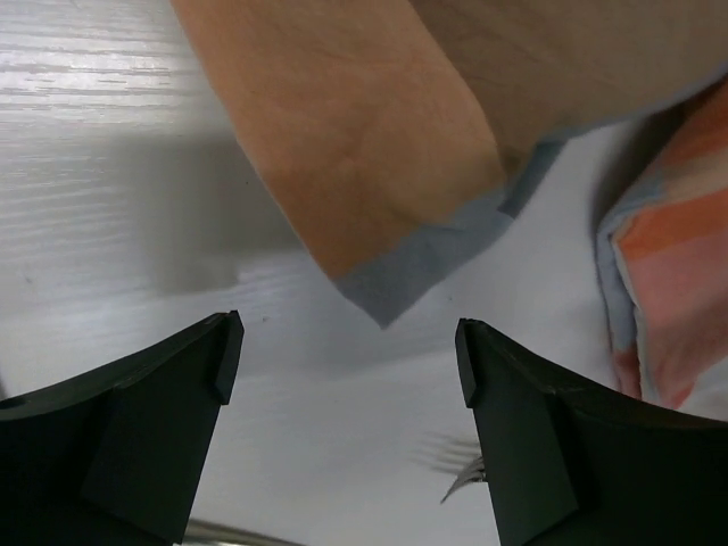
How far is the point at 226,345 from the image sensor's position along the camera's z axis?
14.5cm

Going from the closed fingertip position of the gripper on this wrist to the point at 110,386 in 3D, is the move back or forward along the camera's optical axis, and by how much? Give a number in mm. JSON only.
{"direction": "back", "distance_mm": 63}

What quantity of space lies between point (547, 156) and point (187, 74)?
0.13m

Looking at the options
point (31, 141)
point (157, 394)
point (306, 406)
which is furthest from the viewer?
point (306, 406)

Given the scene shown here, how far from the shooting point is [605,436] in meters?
0.06

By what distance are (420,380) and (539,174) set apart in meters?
0.10

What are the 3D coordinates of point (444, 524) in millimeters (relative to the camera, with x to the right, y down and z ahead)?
(49, 151, 270)

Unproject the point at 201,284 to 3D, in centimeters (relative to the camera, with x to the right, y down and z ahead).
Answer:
(-5.6, 0.3, 15.4)

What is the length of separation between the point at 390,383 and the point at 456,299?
0.162ft

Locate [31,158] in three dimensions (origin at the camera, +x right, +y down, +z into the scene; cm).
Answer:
(-9.4, -3.4, 12.5)

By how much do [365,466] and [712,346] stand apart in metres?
0.20

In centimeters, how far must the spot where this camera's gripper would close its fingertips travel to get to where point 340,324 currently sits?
2.6

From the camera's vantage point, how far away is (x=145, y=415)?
9.3 cm

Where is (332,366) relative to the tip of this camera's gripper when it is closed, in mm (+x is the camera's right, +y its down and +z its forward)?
(-7, 20, 35)

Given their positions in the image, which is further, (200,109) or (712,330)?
(712,330)

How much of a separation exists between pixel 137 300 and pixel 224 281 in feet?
0.10

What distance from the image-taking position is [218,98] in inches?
5.09

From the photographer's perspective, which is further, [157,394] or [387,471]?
[387,471]

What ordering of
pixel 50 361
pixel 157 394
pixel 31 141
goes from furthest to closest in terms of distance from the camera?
pixel 50 361 > pixel 31 141 > pixel 157 394

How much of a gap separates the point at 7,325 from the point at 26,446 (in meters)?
0.11

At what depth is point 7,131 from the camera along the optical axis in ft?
0.40

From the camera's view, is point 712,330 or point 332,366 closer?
point 332,366

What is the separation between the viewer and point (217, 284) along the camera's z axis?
0.510 feet

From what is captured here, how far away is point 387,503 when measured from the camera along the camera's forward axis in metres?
0.24

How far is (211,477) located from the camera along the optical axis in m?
0.20

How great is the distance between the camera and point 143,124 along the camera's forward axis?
0.13 m

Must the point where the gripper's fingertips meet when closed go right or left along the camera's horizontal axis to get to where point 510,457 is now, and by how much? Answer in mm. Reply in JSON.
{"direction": "right", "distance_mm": 40}
